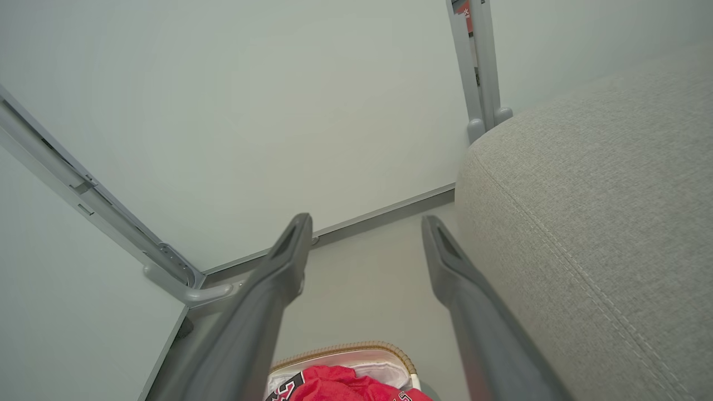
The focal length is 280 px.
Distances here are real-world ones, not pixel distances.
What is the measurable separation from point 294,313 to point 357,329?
21.0 centimetres

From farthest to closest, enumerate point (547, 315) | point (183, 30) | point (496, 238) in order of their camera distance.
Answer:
point (183, 30) → point (496, 238) → point (547, 315)

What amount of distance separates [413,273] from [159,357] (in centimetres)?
72.6

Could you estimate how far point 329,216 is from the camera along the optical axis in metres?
0.831

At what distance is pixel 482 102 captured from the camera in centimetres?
64.9

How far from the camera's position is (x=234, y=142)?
0.686 meters

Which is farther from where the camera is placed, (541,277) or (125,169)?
(125,169)

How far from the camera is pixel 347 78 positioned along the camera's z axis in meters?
0.610

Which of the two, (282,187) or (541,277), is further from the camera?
(282,187)

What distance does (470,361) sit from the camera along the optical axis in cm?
6.5

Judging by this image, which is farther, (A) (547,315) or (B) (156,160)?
(B) (156,160)

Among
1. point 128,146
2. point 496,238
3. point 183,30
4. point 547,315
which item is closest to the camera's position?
point 547,315

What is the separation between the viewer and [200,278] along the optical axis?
964mm

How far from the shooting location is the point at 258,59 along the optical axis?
580 mm

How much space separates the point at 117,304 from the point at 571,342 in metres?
0.905

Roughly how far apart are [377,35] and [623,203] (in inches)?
21.28

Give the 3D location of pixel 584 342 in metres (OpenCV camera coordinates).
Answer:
(0.175, 0.095, 0.201)

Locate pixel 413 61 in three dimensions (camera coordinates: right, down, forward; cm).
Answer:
(12.2, -35.2, 59.2)

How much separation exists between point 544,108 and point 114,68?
33.32 inches

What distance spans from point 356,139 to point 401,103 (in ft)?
0.455

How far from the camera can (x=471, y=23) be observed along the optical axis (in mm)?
559

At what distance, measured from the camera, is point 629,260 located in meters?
0.192

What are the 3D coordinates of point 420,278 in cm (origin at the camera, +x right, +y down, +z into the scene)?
(15.9, 14.6, 68.3)
